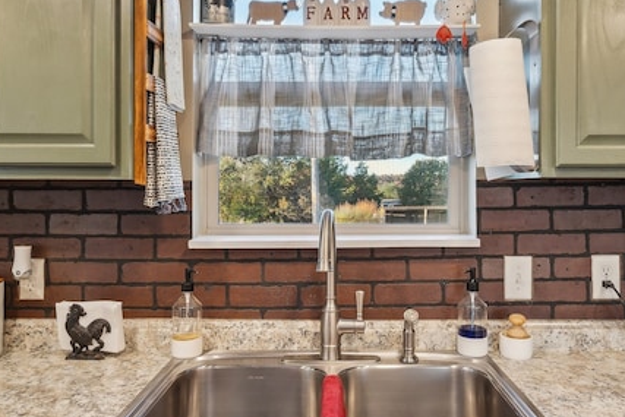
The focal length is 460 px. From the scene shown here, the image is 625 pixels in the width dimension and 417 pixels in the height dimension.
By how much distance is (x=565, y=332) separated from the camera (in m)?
1.38

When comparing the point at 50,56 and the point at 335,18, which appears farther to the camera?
the point at 335,18

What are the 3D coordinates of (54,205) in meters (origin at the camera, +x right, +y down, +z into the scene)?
(-0.82, -0.01, 1.50)

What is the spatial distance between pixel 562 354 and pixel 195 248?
1.18 m

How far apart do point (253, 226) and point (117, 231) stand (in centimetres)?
44

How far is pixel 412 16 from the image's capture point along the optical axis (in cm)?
149

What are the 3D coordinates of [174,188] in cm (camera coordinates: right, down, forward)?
(-39, -6, 134)

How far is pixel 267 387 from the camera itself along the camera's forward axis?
1317 millimetres

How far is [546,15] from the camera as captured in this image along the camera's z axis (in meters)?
1.13

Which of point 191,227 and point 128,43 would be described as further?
point 191,227

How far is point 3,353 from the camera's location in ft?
4.67

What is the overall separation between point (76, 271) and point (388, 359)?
3.36 feet

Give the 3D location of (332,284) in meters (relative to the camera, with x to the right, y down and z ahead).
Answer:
(0.06, 0.22, 1.32)

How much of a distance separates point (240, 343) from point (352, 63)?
0.98m

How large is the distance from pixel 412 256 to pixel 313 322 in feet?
1.24

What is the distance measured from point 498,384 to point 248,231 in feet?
3.03

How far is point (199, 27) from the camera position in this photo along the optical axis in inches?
56.9

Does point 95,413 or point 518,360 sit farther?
point 518,360

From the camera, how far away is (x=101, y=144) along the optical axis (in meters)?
1.18

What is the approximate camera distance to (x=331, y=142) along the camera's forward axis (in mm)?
1540

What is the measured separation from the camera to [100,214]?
150 centimetres
